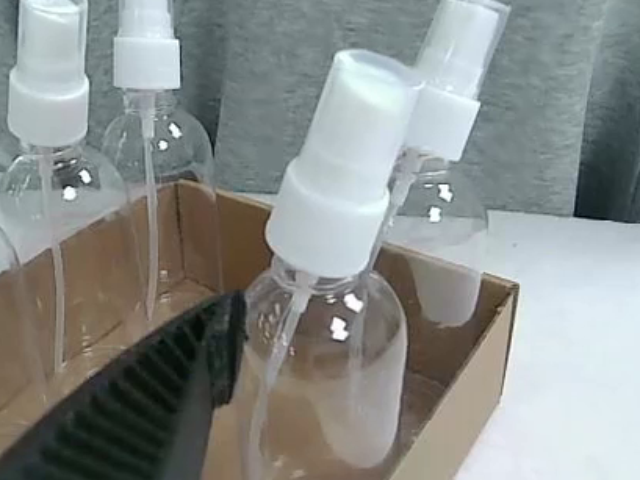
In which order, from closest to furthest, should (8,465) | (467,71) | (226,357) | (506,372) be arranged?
1. (8,465)
2. (226,357)
3. (467,71)
4. (506,372)

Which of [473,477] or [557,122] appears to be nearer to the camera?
[473,477]

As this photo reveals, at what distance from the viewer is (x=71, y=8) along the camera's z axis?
0.688ft

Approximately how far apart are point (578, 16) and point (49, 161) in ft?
0.74

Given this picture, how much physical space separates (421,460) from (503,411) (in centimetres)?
7.3

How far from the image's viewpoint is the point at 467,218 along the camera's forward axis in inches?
8.86

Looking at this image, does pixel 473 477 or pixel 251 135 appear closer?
pixel 473 477

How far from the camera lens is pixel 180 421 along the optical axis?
105 millimetres

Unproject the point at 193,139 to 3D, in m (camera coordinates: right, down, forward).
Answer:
(-0.050, -0.040, 0.276)

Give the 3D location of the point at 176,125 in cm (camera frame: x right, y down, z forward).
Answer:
(-5.5, -4.4, 26.6)

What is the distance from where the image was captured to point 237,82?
0.36 metres

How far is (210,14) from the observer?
350 mm

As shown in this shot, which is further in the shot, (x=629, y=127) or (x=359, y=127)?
(x=629, y=127)

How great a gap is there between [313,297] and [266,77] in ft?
0.72

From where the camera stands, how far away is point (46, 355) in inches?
10.30

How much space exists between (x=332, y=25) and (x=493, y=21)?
0.501ft

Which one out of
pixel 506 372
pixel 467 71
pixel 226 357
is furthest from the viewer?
pixel 506 372

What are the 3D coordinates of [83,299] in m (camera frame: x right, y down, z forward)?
(-0.091, 0.023, 0.271)

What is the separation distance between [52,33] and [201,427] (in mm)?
141

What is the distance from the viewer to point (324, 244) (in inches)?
5.81

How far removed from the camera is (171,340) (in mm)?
118

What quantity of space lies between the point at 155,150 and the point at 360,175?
0.461ft

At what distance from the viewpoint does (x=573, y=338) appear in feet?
0.95
